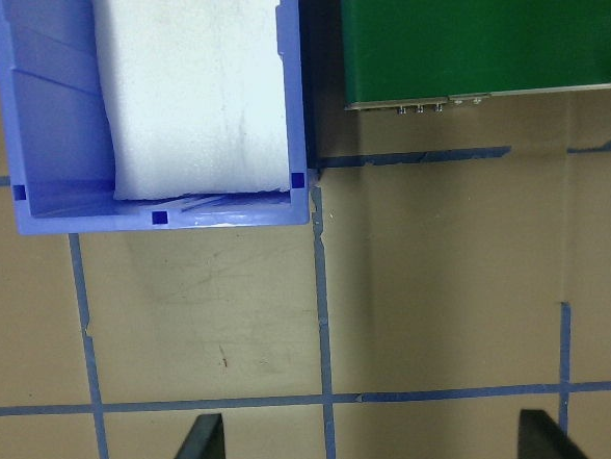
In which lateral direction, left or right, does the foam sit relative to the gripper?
From the hand's current position, the foam is to the left.
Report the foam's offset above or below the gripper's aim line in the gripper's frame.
The up/down move of the end effector in its own frame that lines it up with the foam is 18.3 centimeters up.
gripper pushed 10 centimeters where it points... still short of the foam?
Yes.
